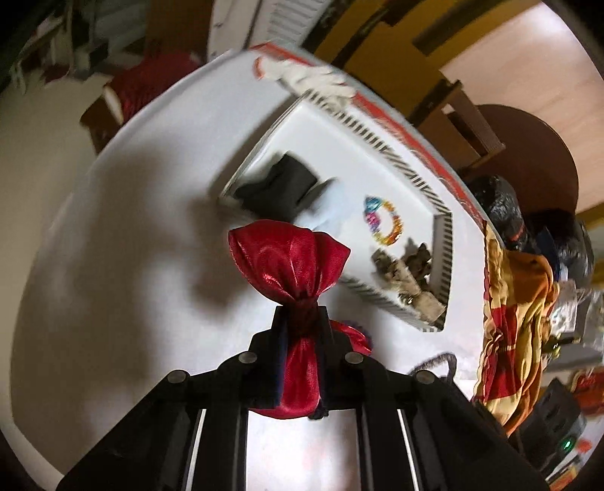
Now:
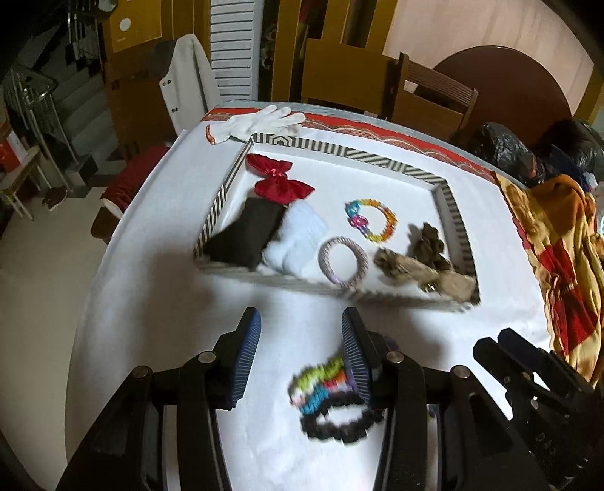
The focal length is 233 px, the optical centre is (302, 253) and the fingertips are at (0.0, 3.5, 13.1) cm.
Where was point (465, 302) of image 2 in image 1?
[431, 324]
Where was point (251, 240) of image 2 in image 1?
[289, 203]
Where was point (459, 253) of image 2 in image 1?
[438, 281]
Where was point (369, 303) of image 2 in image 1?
[356, 292]
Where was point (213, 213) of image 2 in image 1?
[251, 156]
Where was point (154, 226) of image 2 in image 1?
[175, 138]
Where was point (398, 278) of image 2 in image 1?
[390, 283]
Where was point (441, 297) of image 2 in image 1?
[413, 312]
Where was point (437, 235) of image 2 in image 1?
[429, 258]
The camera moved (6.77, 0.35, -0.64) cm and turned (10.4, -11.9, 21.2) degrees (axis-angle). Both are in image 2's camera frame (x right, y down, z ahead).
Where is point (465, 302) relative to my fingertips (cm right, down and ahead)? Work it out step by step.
Match in image 1: (431, 324)
Lens distortion: large, but it mostly cancels out here
Corrected for the turn = (431, 324) rotated by (-10.4, 11.9, -21.2) degrees = (545, 313)
Shift in x = 545 - 465 = 80 px
Pixels from centre = 545 - 302 = 243 px
Depth = (focal length * move right - pixels from centre * move ahead) / shift = (233 * 6.77 - 243 * (-0.64)) / 80 = (1577.41 - (-155.52)) / 80 = 1732.93 / 80 = 21.7 cm
Right of the camera ≈ 18.8 cm
Down from the camera ≈ 5.7 cm
Offset = (right, down, depth) - fingertips = (18.8, 5.7, 21.7) - (0.0, 3.5, 13.1) = (18.8, 2.2, 8.6) cm
Between the fingers? no
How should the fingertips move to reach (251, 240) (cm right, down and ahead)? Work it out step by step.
Match in image 1: (289, 203)
Lens distortion: small
Corrected for the turn = (289, 203) rotated by (-10.4, 11.9, -21.2) degrees = (327, 244)
Shift in x = 327 - 251 = 76 px
Pixels from centre = 327 - 302 = 25 px
Depth = (focal length * move right - pixels from centre * move ahead) / shift = (233 * 6.77 - 25 * (-0.64)) / 76 = (1577.41 - (-16)) / 76 = 1593.41 / 76 = 21.0 cm
Right of the camera ≈ -4.8 cm
Down from the camera ≈ -1.2 cm
Offset = (right, down, depth) - fingertips = (-4.8, -1.2, 21.0) - (0.0, 3.5, 13.1) = (-4.8, -4.7, 7.9) cm
Between the fingers? no
